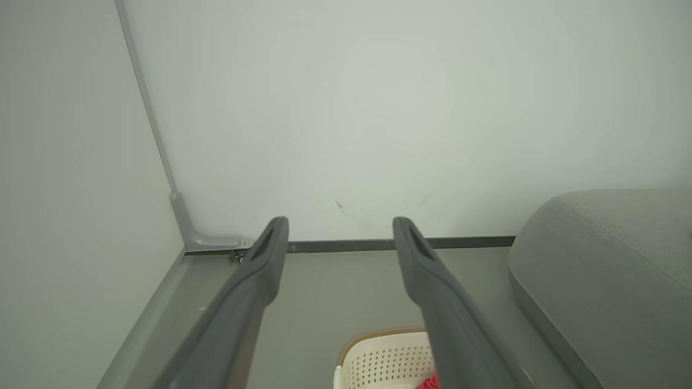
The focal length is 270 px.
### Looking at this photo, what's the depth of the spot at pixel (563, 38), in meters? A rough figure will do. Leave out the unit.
0.63

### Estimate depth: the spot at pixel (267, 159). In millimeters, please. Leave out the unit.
749

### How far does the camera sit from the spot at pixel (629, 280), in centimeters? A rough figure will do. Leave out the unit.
41

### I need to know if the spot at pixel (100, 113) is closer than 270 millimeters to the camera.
No

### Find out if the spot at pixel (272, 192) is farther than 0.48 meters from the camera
Yes

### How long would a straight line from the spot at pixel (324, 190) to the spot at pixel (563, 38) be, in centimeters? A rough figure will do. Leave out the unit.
75

